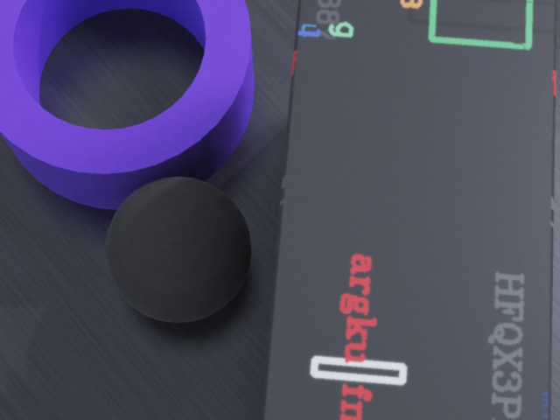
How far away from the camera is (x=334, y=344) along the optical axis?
0.242m

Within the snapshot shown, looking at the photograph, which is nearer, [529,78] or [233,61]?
[529,78]

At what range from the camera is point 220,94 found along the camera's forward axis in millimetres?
423

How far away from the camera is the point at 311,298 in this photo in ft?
0.804

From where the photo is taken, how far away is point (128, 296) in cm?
41.2

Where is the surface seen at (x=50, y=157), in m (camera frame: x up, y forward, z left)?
(0.020, 0.416, 0.087)

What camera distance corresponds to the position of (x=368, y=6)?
0.871ft

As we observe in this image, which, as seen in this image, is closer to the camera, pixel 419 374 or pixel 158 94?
pixel 419 374

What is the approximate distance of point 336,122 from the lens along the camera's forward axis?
0.257m

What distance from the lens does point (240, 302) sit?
0.449 meters

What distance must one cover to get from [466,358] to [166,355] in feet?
0.726

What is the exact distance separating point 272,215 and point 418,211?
0.212 metres

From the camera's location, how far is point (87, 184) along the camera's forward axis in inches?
16.87

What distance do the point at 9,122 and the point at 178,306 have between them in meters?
0.097

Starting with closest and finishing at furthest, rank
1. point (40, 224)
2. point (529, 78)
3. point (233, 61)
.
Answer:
point (529, 78) < point (233, 61) < point (40, 224)

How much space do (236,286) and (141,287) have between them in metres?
0.037

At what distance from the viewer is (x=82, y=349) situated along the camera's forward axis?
44.3 cm

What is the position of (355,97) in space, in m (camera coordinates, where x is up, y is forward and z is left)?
(0.027, 0.259, -0.018)

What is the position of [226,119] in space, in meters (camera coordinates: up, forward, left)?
(0.035, 0.427, 0.021)

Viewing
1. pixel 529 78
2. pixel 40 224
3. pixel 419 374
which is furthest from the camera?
pixel 40 224

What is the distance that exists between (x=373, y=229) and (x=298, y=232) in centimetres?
1.7

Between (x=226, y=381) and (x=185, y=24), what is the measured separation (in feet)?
0.517
